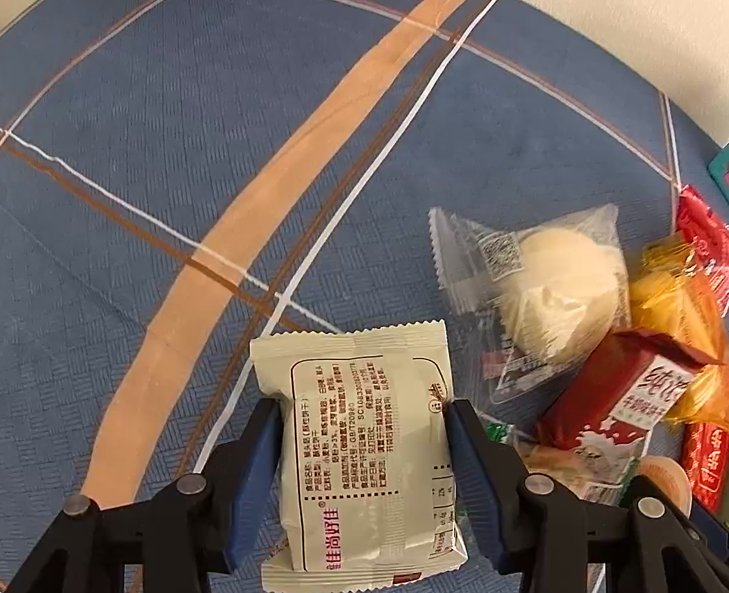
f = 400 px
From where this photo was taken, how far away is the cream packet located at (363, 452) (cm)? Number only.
10.4
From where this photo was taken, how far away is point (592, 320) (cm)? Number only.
13.9
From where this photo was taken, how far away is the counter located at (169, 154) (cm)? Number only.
17.5
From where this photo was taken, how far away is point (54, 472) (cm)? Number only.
11.9
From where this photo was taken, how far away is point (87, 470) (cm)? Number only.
12.3
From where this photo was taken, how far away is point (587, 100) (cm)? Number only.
24.3
